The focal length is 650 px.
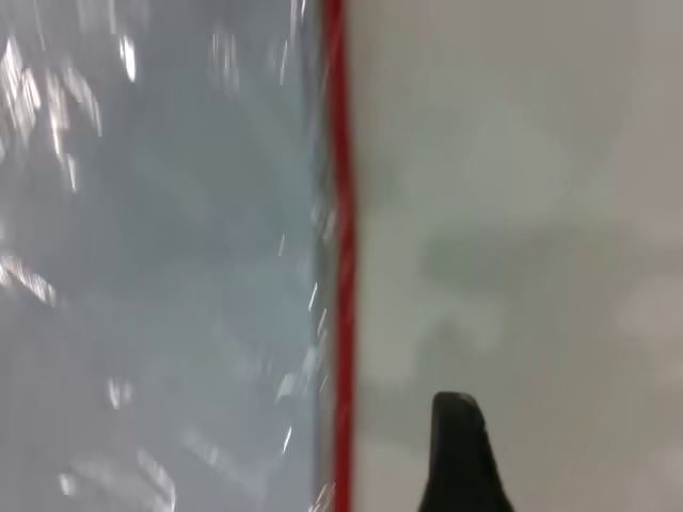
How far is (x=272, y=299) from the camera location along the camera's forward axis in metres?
0.307

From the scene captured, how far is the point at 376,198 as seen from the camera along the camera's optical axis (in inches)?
11.85

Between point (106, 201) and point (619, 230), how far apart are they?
23.8 centimetres

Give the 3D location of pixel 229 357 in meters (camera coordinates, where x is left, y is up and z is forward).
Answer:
(0.050, -0.046, 0.310)

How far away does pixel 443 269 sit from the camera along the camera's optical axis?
301 mm

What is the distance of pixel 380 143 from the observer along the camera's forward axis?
29.9 centimetres

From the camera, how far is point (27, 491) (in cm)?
31.8

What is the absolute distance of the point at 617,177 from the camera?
292mm

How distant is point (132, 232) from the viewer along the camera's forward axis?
12.23 inches

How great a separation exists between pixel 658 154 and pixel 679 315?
7.3 cm

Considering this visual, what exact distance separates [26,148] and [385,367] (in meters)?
0.200

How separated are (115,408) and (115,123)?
13.6 cm

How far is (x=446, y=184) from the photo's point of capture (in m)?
0.298

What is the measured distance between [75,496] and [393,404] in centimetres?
16.0

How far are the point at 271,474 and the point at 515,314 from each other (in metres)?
0.137

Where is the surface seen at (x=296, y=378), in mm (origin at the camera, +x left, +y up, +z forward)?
(19, -55, 308)

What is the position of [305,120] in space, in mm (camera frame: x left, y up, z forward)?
(14, 66, 301)

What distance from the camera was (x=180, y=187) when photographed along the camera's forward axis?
12.11 inches
